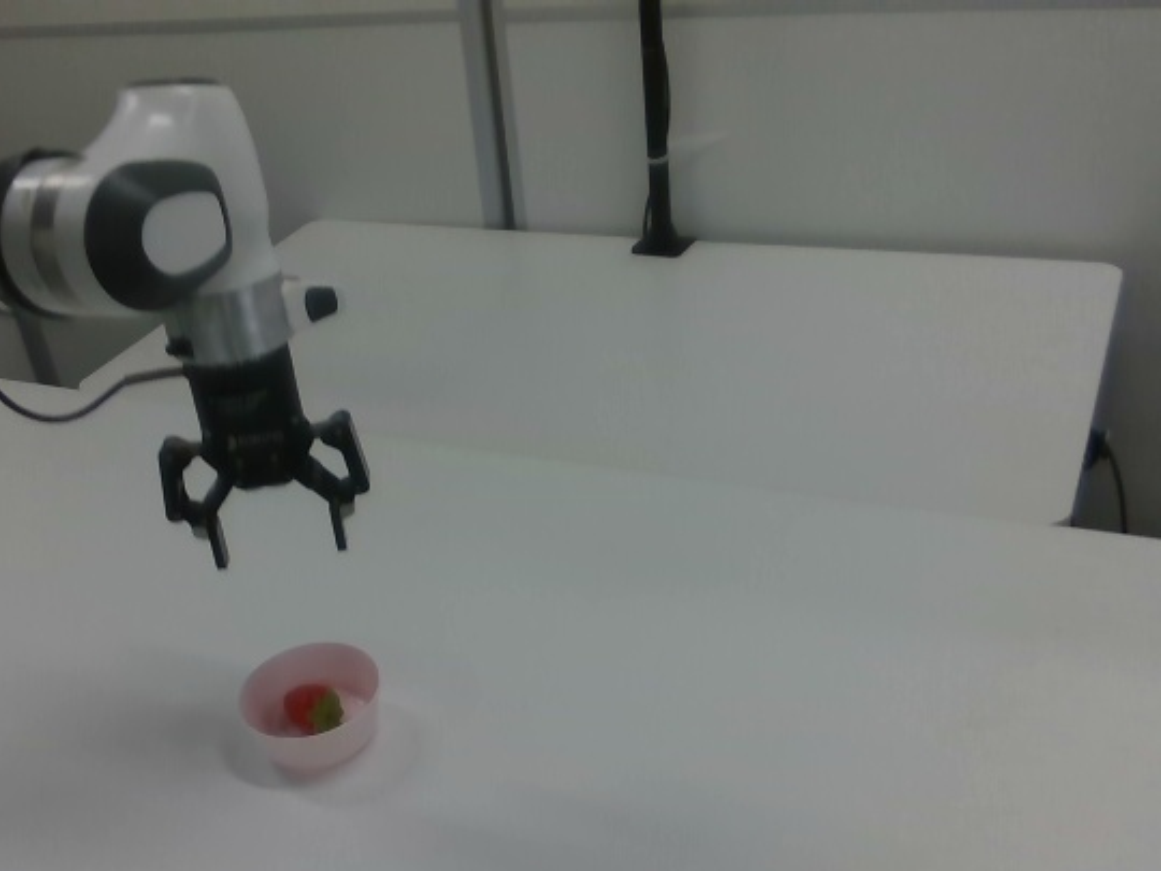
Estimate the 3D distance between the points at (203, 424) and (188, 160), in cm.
19.3
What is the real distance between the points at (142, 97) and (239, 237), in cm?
10.5
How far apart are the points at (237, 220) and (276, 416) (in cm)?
13.9
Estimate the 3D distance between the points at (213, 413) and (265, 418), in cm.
3.6
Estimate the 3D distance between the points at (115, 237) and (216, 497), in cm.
24.2
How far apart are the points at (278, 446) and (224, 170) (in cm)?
20.2
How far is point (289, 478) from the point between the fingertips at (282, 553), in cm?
6.8
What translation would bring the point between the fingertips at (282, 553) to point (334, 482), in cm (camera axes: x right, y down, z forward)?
4.1, -5.4, -1.6
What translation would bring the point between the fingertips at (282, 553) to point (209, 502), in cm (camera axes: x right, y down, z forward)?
-4.9, -3.9, -3.3
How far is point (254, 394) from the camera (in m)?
0.91
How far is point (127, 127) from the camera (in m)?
0.81
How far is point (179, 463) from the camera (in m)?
0.95
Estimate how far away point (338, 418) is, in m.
0.95
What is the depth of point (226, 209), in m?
0.85
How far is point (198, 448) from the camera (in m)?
0.95
